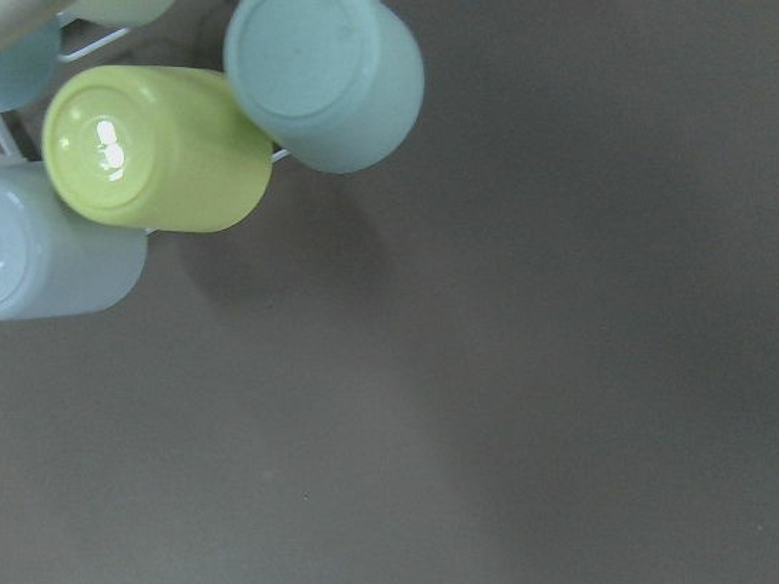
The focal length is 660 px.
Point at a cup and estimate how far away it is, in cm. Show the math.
Pixel: (0, 252)
Edges: (20, 165), (36, 317)
Size in the image = √((36 - 20)² + (317 - 165)²) = 153 px
Physical size ≈ 6.1 cm
Distance from the camera = focal length × physical size / size in the image = 660 × 6.1 / 153 = 26.3 cm
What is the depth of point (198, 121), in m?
0.256
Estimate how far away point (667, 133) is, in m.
0.377
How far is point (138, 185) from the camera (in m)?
0.244
